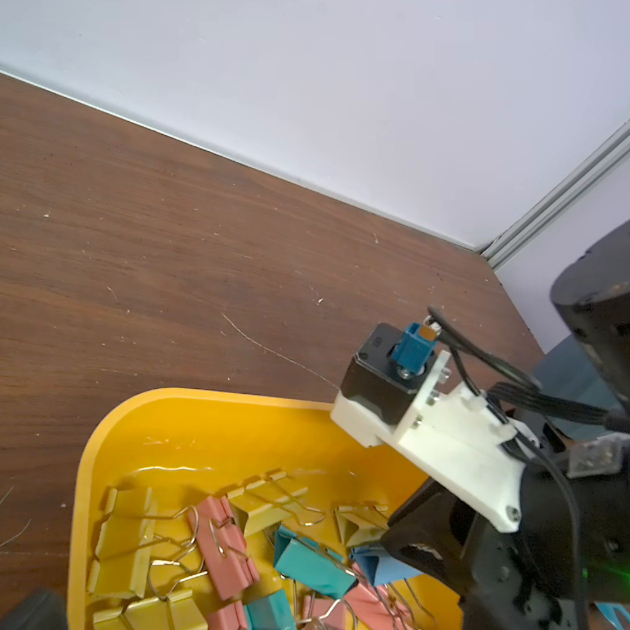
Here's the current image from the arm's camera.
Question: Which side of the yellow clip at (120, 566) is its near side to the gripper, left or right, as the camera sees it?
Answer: right

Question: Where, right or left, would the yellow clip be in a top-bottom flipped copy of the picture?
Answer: left

